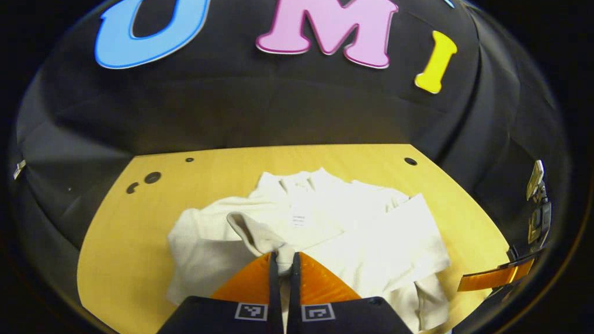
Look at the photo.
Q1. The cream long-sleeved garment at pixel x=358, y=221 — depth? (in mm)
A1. ~343 mm

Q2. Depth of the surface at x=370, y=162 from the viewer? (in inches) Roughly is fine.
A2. ~23 in

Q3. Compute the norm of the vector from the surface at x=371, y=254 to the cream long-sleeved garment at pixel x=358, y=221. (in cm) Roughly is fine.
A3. ~8 cm

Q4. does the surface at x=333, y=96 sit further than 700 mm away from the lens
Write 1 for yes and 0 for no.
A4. 0

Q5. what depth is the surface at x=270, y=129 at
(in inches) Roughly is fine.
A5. ~20 in

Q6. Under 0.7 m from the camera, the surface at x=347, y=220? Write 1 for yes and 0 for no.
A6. 1

